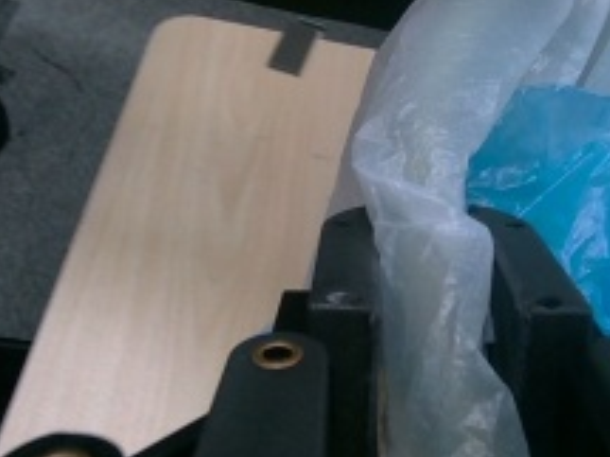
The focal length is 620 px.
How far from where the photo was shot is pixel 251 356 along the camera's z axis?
0.069 metres

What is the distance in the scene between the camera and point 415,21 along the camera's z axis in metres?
0.111

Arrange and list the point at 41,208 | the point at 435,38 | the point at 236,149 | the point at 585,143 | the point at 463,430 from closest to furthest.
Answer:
the point at 463,430 → the point at 435,38 → the point at 585,143 → the point at 236,149 → the point at 41,208

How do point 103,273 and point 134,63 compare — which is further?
point 134,63

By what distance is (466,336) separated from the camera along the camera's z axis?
0.077 m

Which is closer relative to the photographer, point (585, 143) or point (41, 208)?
point (585, 143)

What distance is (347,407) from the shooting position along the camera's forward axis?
0.076m

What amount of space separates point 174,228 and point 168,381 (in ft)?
0.255

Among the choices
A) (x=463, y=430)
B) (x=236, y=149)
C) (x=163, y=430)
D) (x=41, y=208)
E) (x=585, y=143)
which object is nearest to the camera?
(x=463, y=430)

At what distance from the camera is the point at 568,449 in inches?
2.82

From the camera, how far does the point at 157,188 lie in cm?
32.5

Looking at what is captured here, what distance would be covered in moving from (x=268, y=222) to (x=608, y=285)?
0.636 ft

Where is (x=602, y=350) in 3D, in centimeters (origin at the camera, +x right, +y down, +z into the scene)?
(3.3, 1.3, 6.6)

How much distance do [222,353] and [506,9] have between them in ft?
0.694

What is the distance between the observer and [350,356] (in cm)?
7.5

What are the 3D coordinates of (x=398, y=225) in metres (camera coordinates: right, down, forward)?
(0.013, 0.000, 0.084)

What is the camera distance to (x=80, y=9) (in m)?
1.277

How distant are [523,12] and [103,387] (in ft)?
0.744

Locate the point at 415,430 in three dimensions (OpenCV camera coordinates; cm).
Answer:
(1.4, 2.5, 7.7)

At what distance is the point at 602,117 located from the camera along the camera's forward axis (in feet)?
0.517

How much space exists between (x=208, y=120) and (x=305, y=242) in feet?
0.310

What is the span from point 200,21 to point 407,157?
0.341 metres

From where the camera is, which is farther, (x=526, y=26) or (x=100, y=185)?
(x=100, y=185)
